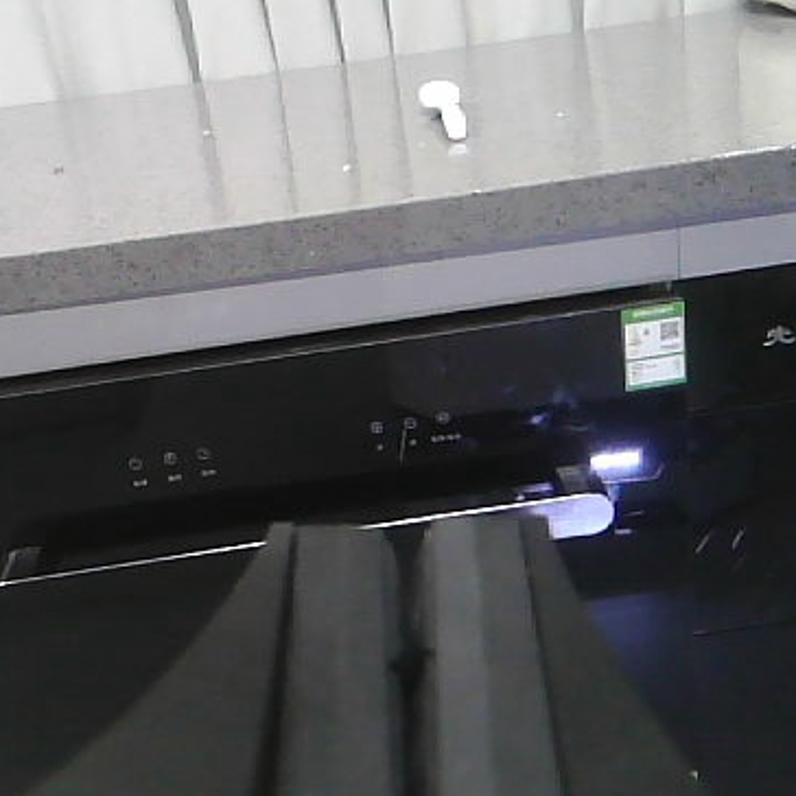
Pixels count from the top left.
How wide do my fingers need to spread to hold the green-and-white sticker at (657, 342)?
4.5 cm
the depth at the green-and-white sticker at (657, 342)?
78.0 cm
